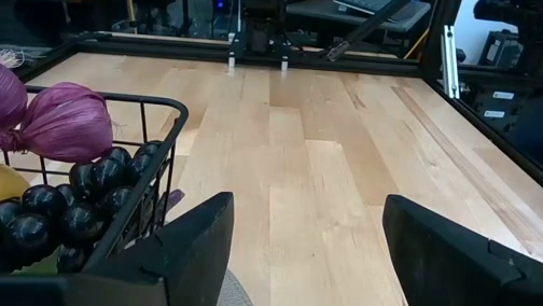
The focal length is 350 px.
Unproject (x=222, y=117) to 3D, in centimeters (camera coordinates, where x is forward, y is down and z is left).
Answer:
(50.3, -5.0, 7.0)

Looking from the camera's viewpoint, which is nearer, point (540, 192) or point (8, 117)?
point (8, 117)

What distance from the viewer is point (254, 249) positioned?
0.294 metres

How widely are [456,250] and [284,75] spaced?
2.104ft

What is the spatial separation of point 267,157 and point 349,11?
0.731m

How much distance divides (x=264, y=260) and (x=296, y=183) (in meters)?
0.114

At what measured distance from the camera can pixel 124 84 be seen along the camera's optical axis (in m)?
0.586

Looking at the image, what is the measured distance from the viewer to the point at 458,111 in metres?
0.617

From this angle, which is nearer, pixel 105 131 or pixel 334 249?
pixel 105 131

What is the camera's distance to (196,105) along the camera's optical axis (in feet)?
1.762

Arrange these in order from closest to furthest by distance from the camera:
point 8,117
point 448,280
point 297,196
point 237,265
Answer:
1. point 448,280
2. point 8,117
3. point 237,265
4. point 297,196

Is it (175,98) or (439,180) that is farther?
(175,98)

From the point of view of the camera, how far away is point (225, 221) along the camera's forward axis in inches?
3.60

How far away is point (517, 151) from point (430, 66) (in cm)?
35.1

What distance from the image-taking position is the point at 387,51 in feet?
3.118

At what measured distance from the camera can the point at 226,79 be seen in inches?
25.29

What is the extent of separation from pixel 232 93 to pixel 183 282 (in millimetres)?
540

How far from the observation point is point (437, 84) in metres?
0.720

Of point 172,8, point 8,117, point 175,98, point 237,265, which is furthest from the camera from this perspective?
point 172,8

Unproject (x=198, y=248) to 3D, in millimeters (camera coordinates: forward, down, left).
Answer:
(71, 19, 15)

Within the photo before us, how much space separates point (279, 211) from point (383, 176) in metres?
0.143

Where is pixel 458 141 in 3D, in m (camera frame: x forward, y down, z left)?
(0.498, -0.016, -0.272)

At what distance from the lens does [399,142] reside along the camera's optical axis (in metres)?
0.482
